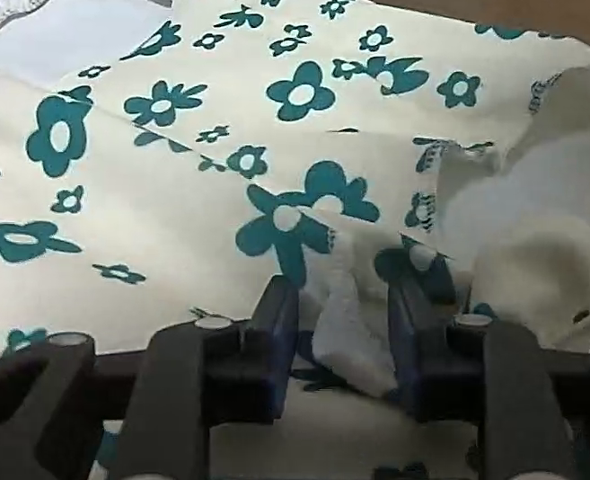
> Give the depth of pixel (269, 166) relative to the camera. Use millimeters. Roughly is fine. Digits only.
210
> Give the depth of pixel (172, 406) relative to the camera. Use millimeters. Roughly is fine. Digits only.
76
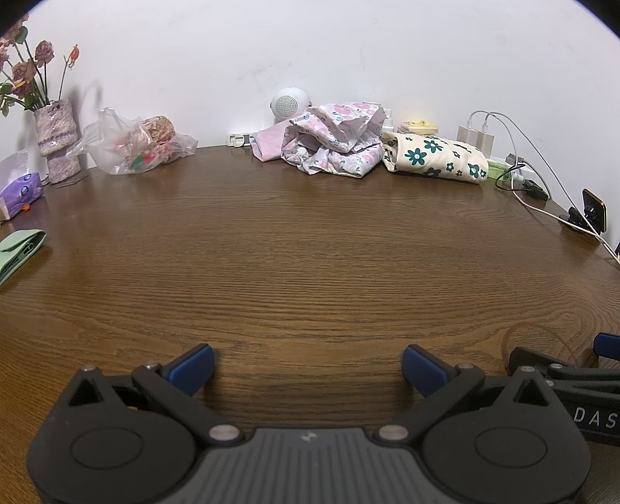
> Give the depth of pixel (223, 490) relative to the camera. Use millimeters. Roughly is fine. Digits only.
38
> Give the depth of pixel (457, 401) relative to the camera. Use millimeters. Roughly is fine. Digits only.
67
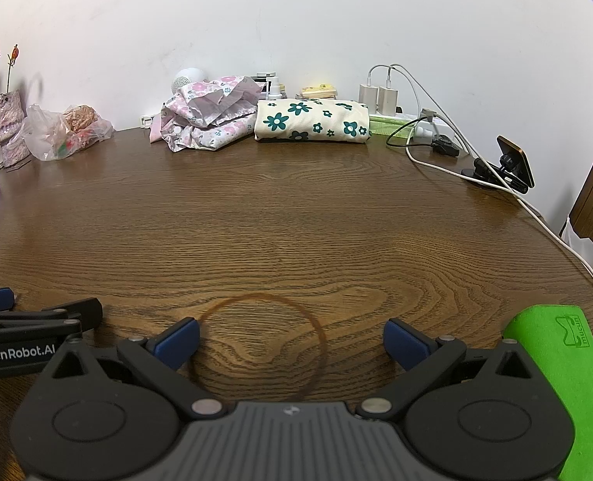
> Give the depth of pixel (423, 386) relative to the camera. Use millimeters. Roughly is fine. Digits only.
60
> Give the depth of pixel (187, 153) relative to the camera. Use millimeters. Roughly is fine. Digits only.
407
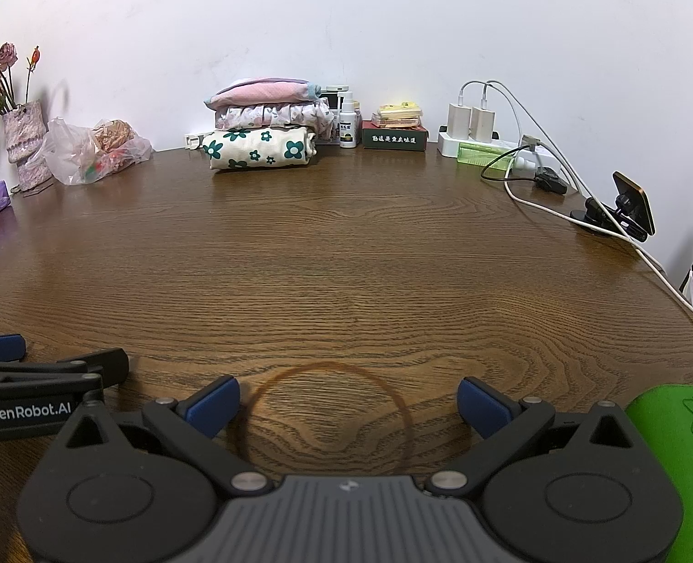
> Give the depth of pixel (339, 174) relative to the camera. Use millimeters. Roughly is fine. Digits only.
421
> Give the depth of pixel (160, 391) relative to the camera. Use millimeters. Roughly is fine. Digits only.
149
